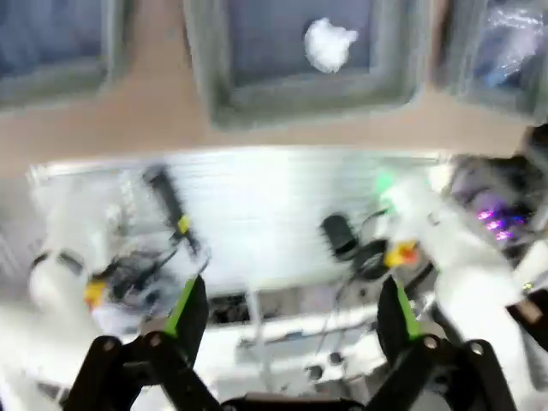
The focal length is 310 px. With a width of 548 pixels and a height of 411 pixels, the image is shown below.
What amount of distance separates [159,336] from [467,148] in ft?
2.136

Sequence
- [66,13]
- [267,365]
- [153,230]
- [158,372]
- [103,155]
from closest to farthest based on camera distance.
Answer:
[158,372], [66,13], [103,155], [153,230], [267,365]

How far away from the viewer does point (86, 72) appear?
322 mm

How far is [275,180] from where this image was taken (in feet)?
2.138

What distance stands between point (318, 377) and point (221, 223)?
0.812m

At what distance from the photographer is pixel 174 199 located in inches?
23.56

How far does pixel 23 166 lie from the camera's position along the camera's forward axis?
34.6cm

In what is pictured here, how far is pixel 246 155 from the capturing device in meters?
0.596

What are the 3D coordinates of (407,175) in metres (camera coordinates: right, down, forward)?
(0.321, -0.085, 0.683)

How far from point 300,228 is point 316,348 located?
1.617ft

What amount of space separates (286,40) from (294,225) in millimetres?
450

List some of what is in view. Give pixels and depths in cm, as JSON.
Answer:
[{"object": "crumpled white tissue", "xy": [330, 44], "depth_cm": 38.4}, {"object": "grey woven fabric bin", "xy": [291, 98], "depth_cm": 41.9}]

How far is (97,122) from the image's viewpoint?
14.36 inches

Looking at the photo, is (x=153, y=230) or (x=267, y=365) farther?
(x=267, y=365)

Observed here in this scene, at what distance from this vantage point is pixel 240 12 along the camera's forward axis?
1.147 feet

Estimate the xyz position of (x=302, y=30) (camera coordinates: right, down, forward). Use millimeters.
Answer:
(45, -259, 390)

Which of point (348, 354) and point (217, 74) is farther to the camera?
point (348, 354)

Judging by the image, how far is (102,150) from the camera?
388 mm
